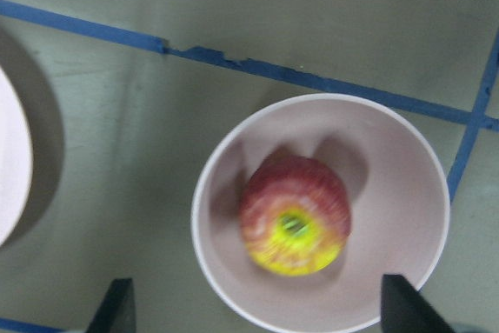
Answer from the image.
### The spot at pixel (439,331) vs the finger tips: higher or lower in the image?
lower

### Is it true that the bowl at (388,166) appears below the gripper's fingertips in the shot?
no

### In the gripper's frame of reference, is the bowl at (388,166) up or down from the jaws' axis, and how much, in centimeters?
2.9 centimeters up

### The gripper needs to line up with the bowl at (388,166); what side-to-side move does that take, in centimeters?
9.8 centimeters to the right

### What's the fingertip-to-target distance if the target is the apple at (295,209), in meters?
0.091 meters

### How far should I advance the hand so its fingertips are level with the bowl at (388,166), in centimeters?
11.3 centimeters

